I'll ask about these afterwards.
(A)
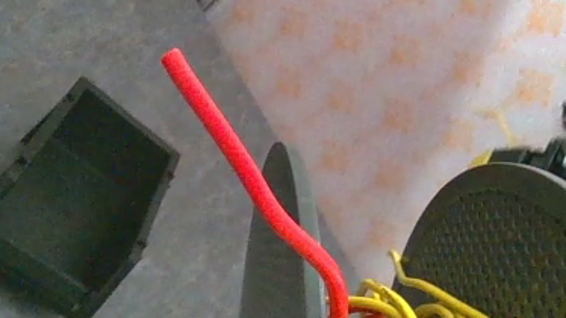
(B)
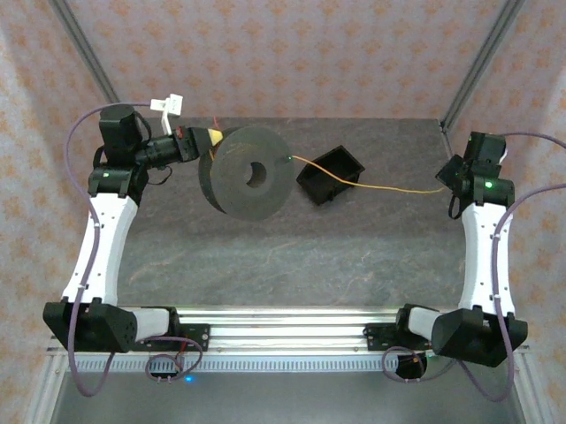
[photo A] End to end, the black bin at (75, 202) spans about 18.2 cm.
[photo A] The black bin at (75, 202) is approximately 12.0 cm in width.
